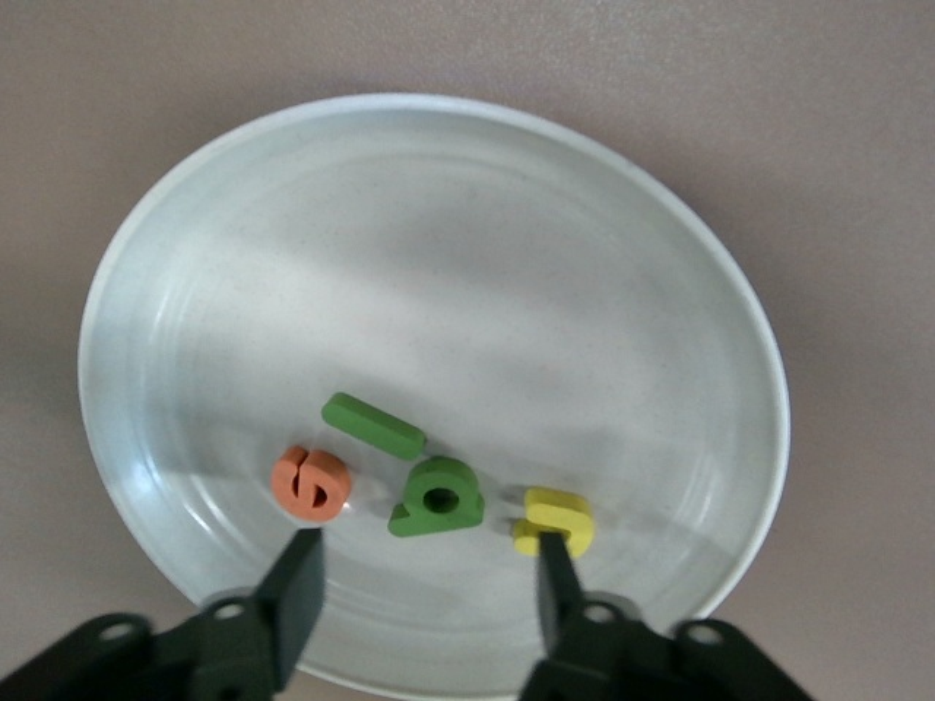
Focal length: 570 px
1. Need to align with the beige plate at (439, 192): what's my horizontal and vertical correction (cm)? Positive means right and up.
[+0.2, +10.3]
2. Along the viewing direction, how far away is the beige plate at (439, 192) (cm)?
14.8
